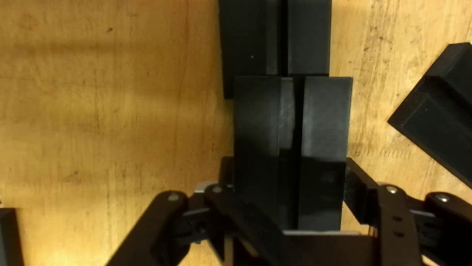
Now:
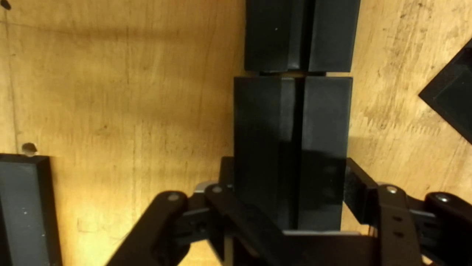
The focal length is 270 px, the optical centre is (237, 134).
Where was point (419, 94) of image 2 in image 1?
[387, 121]
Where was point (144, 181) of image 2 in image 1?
[120, 225]
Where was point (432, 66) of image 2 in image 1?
[397, 94]
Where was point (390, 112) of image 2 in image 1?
[363, 139]
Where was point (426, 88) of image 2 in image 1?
[393, 115]
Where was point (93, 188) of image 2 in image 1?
[65, 237]
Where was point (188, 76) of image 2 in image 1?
[161, 116]
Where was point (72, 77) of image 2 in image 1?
[38, 124]
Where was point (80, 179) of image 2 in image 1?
[51, 229]
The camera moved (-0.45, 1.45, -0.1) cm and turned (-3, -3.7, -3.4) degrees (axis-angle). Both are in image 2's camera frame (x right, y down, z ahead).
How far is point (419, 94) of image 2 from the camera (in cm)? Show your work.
Same point in image 1: (387, 121)
Lens distortion: small
Without the rotation = (387, 121) rotated by (3, 3.7, 3.4) degrees = (412, 116)
Shift in y = 116 − 94 = 22 px
Pixels from centre = 116 − 134 = -18 px
Depth = (focal length × move down − pixels from centre × move ahead) / shift = (270 × 1.45 − (-18) × (-0.1)) / 22 = (391.5 − 1.8) / 22 = 389.7 / 22 = 17.7 cm
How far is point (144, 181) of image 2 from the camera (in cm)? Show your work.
Same point in image 1: (120, 225)
Lens distortion: small
Without the rotation = (120, 225) rotated by (3, 3.7, 3.4) degrees = (137, 201)
Shift in y = 201 − 181 = 20 px
Pixels from centre = 201 − 134 = 67 px
Depth = (focal length × move down − pixels from centre × move ahead) / shift = (270 × 1.45 − 67 × (-0.1)) / 20 = (391.5 − (-6.7)) / 20 = 398.2 / 20 = 19.9 cm
